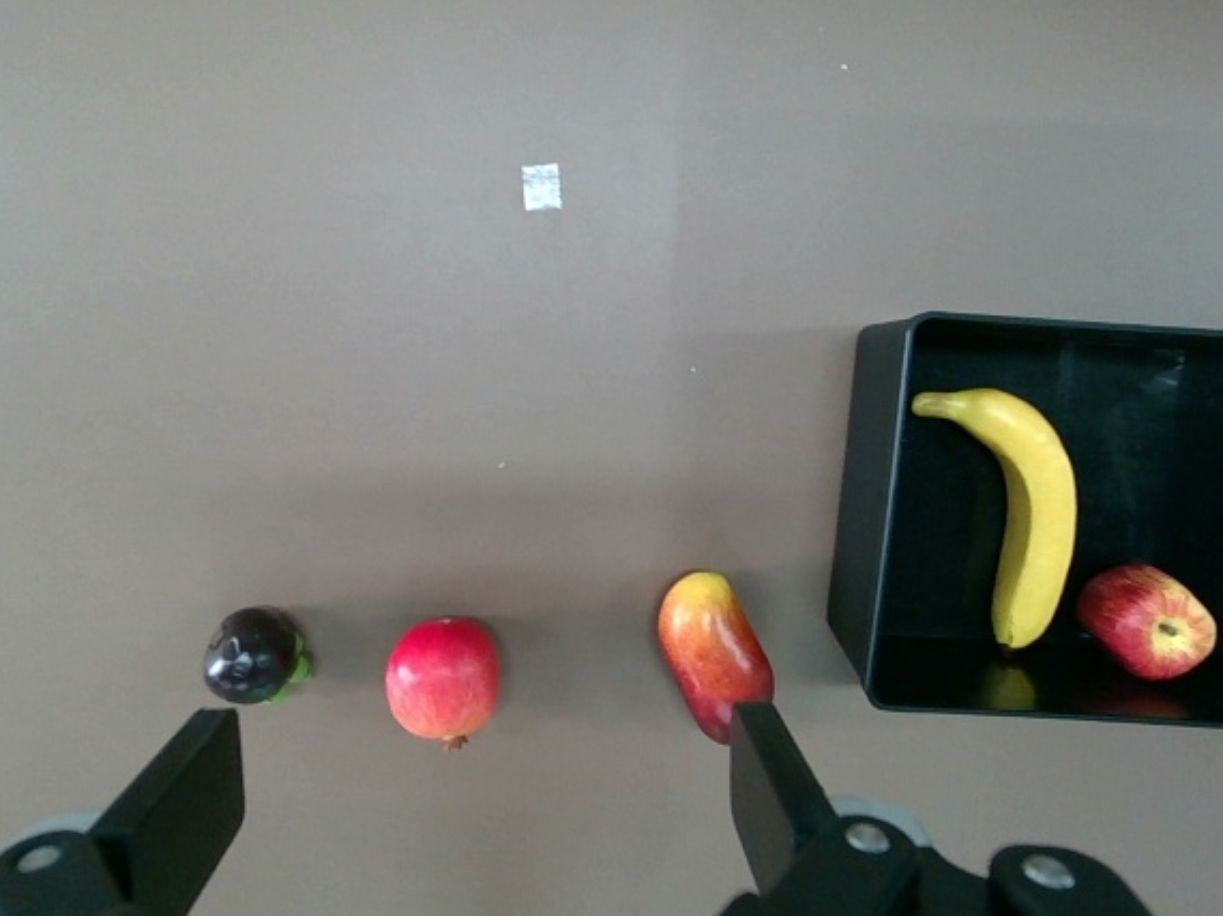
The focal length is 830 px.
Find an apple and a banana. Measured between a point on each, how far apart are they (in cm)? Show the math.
Apple: pixel (1159, 631), depth ≈ 52.9 cm
Banana: pixel (1000, 421), depth ≈ 53.9 cm
Offset across the image ≈ 16.6 cm
Depth offset = 53.9 - 52.9 = 1.0 cm
Distance = √(offset across the image² + depth offset²) = √(16.6² + 1.0²) = 16.6 cm
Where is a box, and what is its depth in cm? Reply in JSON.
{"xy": [1129, 395], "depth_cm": 57.4}
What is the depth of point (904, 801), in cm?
61.1
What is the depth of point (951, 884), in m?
0.102
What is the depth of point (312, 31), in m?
0.538
